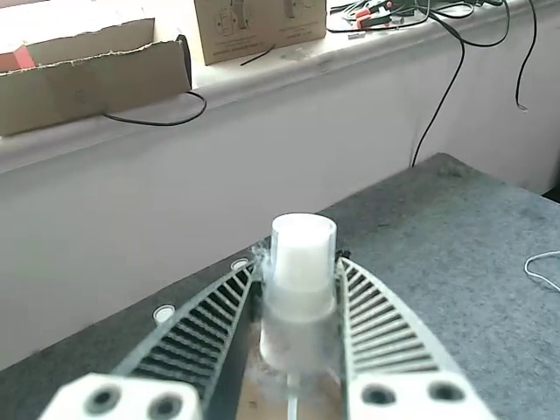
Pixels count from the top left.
the cylindrical cap seen at [302, 297] camera distance:
12.0 centimeters
3D dist the cylindrical cap seen at [302, 297] to the surface at [493, 41]:
78.6 centimeters
depth reading for the surface at [524, 353]:
42.6 centimeters
the surface at [493, 41] range from camera:
72.0 centimeters
